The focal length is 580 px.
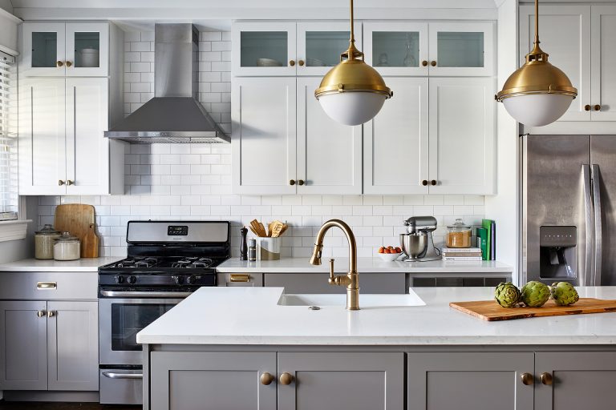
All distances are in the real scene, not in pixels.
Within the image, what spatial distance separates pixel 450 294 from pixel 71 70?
3.26m

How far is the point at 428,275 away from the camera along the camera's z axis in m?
4.12

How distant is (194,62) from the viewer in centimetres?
458

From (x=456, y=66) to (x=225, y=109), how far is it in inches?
73.2

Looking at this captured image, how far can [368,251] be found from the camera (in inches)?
189

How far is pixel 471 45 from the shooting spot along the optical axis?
443 cm

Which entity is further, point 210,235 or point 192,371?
point 210,235

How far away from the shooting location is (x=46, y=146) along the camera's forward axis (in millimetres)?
4398

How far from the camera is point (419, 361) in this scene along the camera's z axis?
2180mm

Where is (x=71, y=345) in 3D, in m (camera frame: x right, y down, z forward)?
(-1.67, 1.00, 4.11)

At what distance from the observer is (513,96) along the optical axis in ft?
7.82

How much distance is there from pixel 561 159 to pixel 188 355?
2.88 metres

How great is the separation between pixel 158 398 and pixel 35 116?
9.82 ft

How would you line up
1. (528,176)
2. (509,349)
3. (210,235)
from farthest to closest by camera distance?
(210,235)
(528,176)
(509,349)

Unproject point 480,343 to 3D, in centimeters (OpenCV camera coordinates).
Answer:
(63, 51, 212)

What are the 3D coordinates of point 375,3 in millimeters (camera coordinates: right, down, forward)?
(513, -1527, 4391)

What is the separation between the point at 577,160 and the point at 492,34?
1195mm

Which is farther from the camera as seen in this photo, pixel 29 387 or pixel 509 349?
pixel 29 387

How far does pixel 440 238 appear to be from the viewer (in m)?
4.79

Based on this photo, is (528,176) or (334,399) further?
(528,176)

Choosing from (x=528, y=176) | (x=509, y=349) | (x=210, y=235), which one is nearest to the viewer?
(x=509, y=349)

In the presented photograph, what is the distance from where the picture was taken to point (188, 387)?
2.22 m

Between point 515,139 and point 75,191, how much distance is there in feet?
10.6
